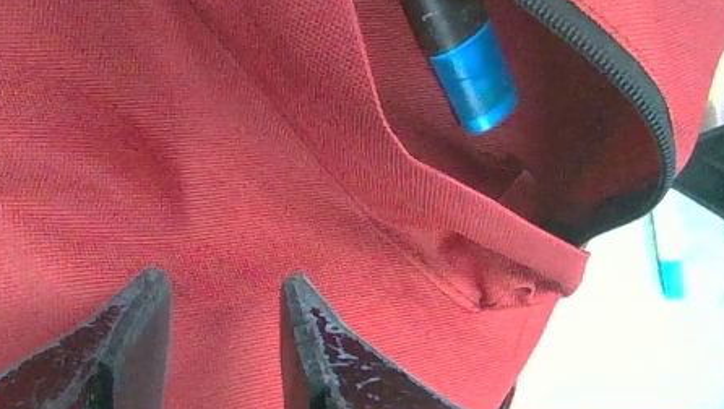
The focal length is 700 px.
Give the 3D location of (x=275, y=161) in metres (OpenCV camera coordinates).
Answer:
(-0.027, -0.013, 0.212)

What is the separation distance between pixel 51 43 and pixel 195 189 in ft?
0.193

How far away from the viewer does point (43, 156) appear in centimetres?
17.5

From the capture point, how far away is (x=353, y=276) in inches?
8.89

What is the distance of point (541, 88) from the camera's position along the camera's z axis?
24.0 cm

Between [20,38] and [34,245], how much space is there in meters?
0.054

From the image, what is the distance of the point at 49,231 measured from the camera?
17.6cm

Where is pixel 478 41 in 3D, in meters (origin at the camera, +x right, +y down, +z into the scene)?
(0.036, -0.052, 0.231)

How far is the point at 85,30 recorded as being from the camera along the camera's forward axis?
0.181m

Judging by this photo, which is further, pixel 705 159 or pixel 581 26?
pixel 705 159

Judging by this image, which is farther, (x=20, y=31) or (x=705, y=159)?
(x=705, y=159)

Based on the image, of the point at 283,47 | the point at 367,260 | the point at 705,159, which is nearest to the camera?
the point at 283,47

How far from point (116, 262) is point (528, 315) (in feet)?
0.481

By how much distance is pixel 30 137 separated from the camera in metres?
0.172

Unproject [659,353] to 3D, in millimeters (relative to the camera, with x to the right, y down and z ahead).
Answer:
(195, 99, 501)

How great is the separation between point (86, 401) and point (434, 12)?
17.9cm

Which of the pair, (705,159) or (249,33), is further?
(705,159)

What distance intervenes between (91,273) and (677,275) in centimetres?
42.0

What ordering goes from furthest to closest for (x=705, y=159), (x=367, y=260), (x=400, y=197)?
(x=705, y=159) → (x=367, y=260) → (x=400, y=197)

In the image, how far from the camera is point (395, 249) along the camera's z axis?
232 millimetres

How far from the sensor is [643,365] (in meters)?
0.492

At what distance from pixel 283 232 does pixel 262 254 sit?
0.035 feet

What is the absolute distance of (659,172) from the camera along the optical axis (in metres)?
0.211
